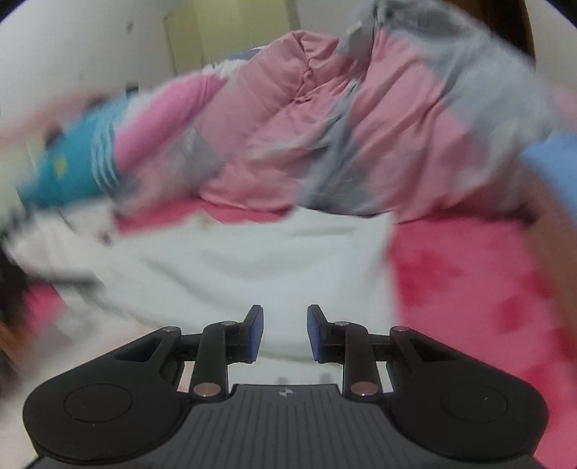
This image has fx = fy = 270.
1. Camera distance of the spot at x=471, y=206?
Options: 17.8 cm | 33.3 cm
33.3 cm
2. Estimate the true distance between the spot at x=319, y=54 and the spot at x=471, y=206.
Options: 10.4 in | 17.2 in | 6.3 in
17.2 in
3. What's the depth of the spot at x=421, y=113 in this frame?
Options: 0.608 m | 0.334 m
0.334 m
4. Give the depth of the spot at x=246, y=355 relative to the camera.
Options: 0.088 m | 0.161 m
0.088 m
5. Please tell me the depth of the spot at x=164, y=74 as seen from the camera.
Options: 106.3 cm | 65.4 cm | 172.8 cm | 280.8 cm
172.8 cm
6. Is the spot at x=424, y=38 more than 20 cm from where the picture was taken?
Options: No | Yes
Yes
